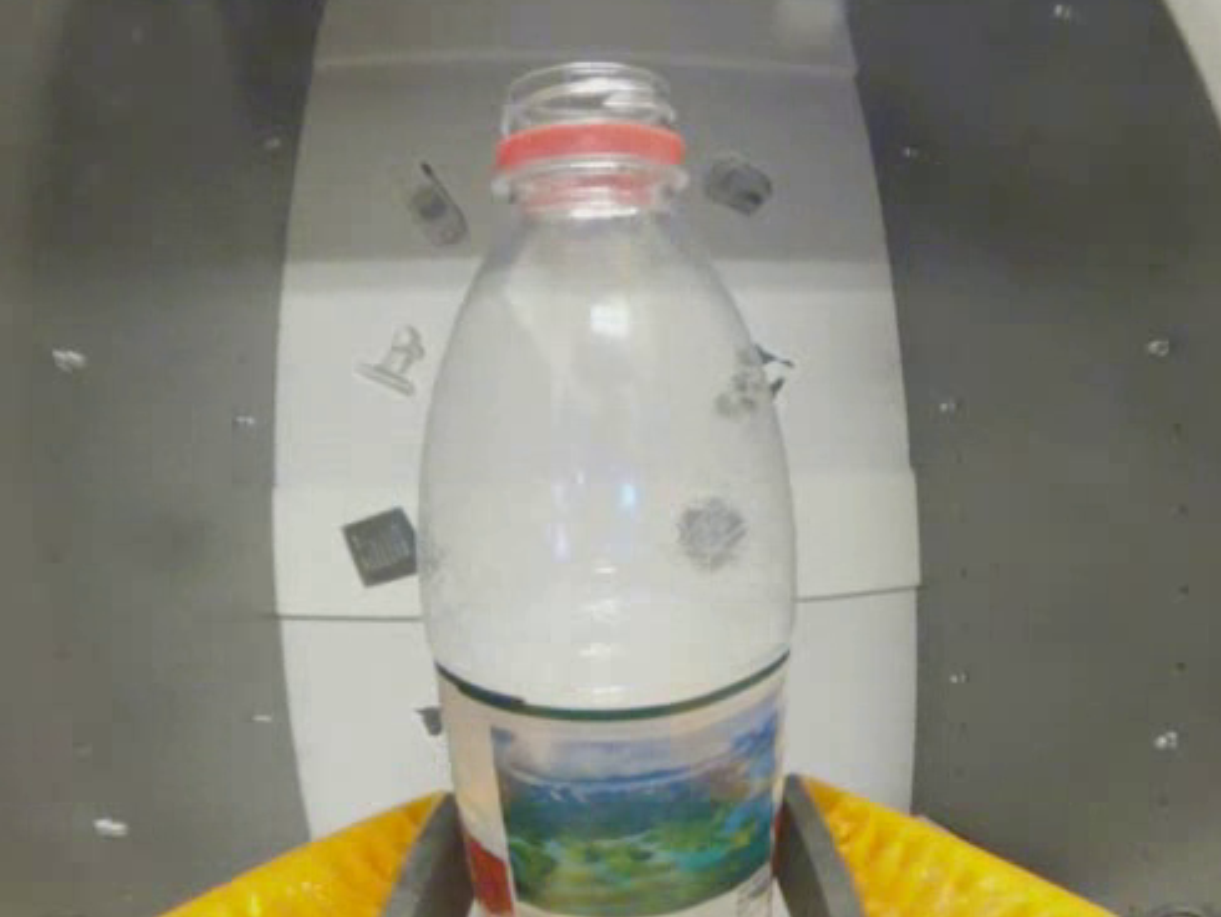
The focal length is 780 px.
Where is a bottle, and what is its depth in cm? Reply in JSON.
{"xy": [604, 581], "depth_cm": 10.4}
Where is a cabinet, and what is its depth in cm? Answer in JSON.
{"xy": [36, 482], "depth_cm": 18.1}
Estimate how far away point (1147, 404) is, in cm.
25.6
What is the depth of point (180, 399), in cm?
29.2
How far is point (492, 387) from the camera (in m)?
0.112
